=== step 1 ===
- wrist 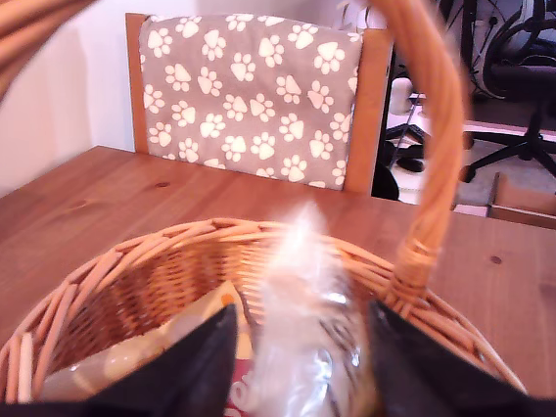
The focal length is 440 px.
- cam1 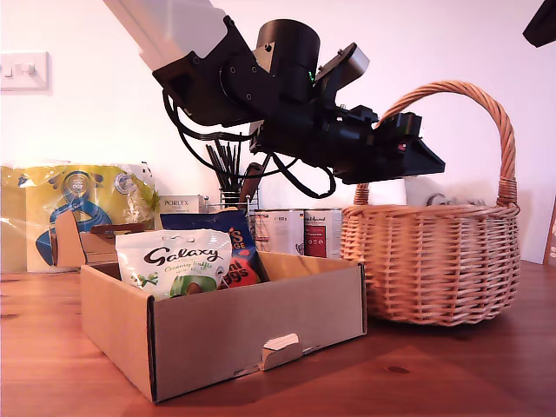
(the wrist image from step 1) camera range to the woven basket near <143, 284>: 241mm
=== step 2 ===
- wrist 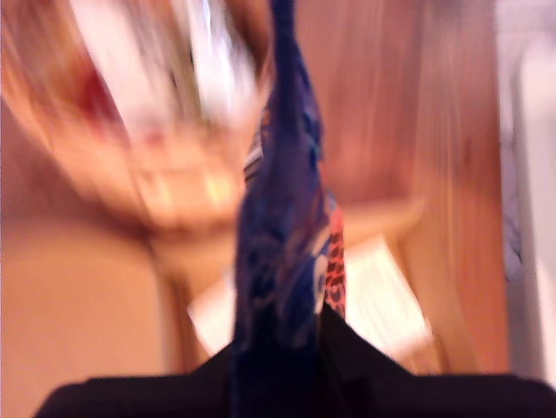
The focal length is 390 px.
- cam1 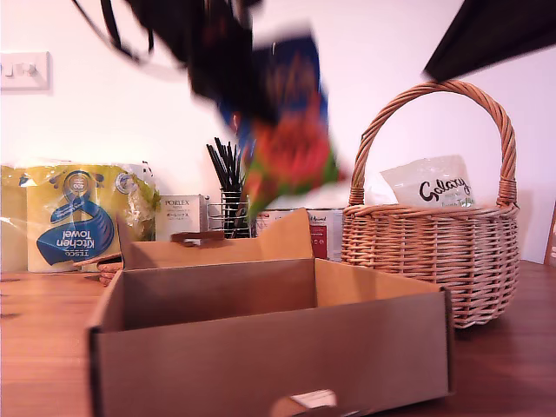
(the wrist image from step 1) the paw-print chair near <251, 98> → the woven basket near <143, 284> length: 334mm
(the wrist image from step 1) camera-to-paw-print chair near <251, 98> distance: 525mm
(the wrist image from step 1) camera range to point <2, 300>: 364mm
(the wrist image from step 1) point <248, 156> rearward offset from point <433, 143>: 391mm
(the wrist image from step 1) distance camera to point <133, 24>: 558mm
